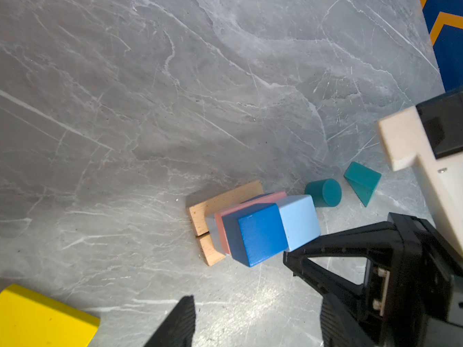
how far ahead of the gripper tips is the light blue cube at (298, 214) along its axis
I need it in meters.
0.069 m.
gripper to the tan plank at (213, 256): go left or go right?
Left.
Determine if the teal cylinder at (325, 192) is positioned left of the end effector. (Y/N)
N.
For alignment with the light blue cube at (298, 214), would you move the gripper left or right?
Right.
In this picture, how far from the camera is the tan plank at (213, 256) (meters)?
0.204 m.
Approach-axis distance from fingertips to the teal cylinder at (325, 192), please. I need it in meters.
0.157 m.
